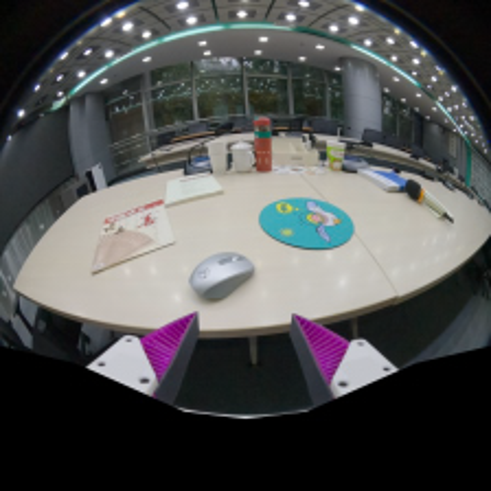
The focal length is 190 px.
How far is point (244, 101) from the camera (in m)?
4.191
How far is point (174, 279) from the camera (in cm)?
29.9
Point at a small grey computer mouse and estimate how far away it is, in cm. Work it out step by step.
Location: (218, 275)
Opposite edges: (205, 259), (234, 288)
Apparent size = √((234 − 205)² + (288 − 259)²) = 41 px
Physical size ≈ 6.1 cm
Distance = focal length × physical size / apparent size = 190 × 6.1 / 41 = 28.3 cm
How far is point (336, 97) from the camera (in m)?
4.164
